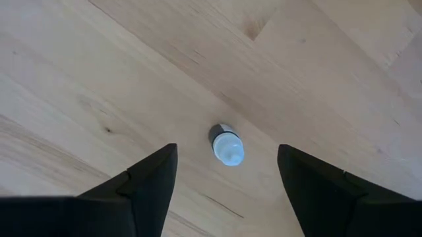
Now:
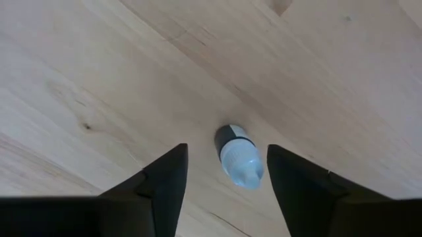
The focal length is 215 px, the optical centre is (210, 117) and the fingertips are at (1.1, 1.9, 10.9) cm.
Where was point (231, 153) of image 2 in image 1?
[220, 143]
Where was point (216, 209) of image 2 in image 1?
[211, 192]
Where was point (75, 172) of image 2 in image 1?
[98, 167]
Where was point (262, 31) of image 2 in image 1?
[240, 52]
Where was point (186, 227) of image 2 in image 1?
[185, 209]
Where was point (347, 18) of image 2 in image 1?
[303, 40]
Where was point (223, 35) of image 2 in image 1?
[211, 55]
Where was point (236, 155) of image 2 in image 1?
[224, 143]
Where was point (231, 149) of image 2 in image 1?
[220, 141]
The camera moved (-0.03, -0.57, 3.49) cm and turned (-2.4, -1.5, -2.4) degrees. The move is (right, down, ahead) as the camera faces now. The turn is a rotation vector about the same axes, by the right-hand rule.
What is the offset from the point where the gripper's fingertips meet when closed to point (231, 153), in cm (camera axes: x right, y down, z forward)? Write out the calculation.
In image 1: (220, 143)
Lens distortion: small
With the camera's turn undone = (220, 143) rotated by (2.4, 1.5, 2.4) degrees = (225, 134)
Parallax in y = 134 - 153 = -19 px
Pixels from centre = 134 - 117 = 17 px
Depth = (focal length * move down - pixels from centre * move ahead) / parallax = (215 * (-0.57) - 17 * 3.49) / (-19) = (-122.55 - 59.33) / (-19) = -181.88 / (-19) = 9.6 cm
Right of the camera = (x - centre x) * depth / focal length = (231 - 210) * 9.6 / 215 = 0.9 cm
Down from the camera = (y - centre y) * depth / focal length = (153 - 117) * 9.6 / 215 = 1.6 cm
From the fingertips = (right, down, depth) - fingertips = (0.9, 1.6, 9.6) - (1.1, 1.9, 10.9) = (-0.2, -0.3, -1.3) cm
Between the fingers? yes
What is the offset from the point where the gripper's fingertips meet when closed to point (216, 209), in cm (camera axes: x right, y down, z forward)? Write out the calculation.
In image 1: (211, 192)
Lens distortion: small
With the camera's turn undone = (211, 192) rotated by (2.4, 1.5, 2.4) degrees = (214, 182)
Parallax in y = 182 - 209 = -27 px
Pixels from centre = 182 - 117 = 65 px
Depth = (focal length * move down - pixels from centre * move ahead) / parallax = (215 * (-0.57) - 65 * 3.49) / (-27) = (-122.55 - 226.85) / (-27) = -349.4 / (-27) = 12.9 cm
Right of the camera = (x - centre x) * depth / focal length = (216 - 210) * 12.9 / 215 = 0.4 cm
Down from the camera = (y - centre y) * depth / focal length = (209 - 117) * 12.9 / 215 = 5.5 cm
From the fingertips = (right, down, depth) - fingertips = (0.4, 5.5, 12.9) - (1.1, 1.9, 10.9) = (-0.7, 3.6, 2.0) cm
Between the fingers? no
